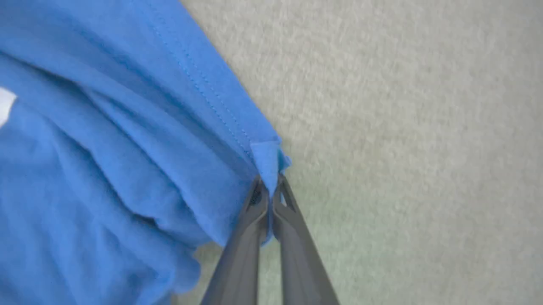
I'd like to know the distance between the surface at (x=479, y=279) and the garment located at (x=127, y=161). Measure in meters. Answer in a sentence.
A string stretched from the surface at (x=479, y=279) to the garment located at (x=127, y=161) would measure 0.221m.
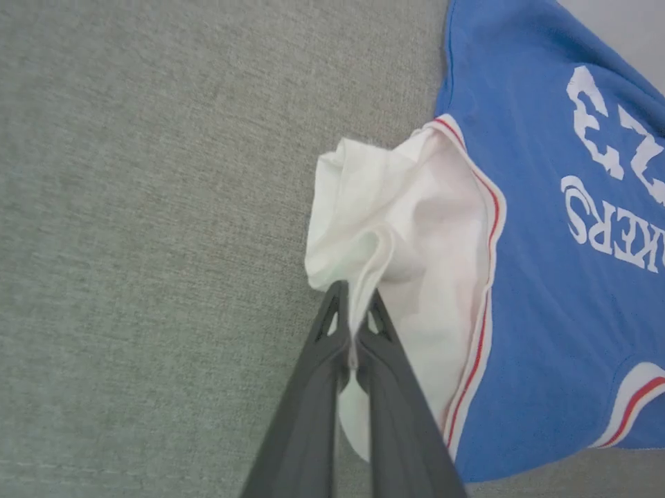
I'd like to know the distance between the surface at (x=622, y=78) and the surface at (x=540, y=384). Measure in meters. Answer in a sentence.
A string stretched from the surface at (x=622, y=78) to the surface at (x=540, y=384) would measure 0.224m.
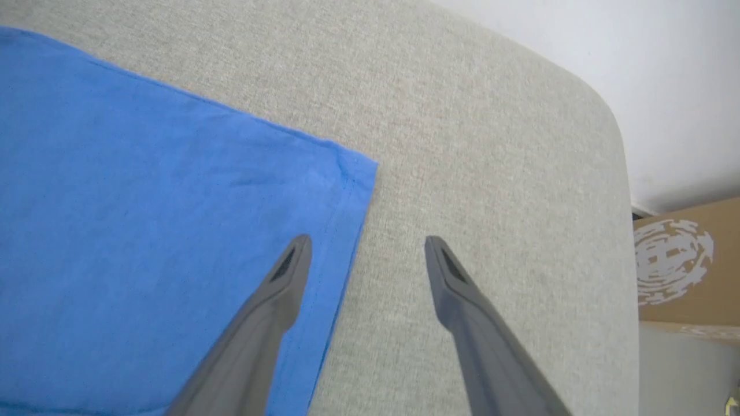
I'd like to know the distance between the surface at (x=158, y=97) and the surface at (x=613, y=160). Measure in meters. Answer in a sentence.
A string stretched from the surface at (x=158, y=97) to the surface at (x=613, y=160) would measure 0.382m.
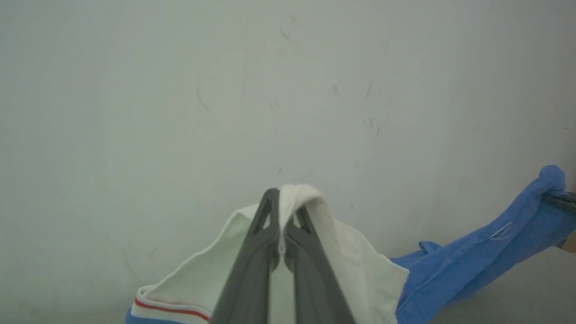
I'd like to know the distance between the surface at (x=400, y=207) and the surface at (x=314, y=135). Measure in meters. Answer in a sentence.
A string stretched from the surface at (x=400, y=207) to the surface at (x=314, y=135) would measure 0.242m.
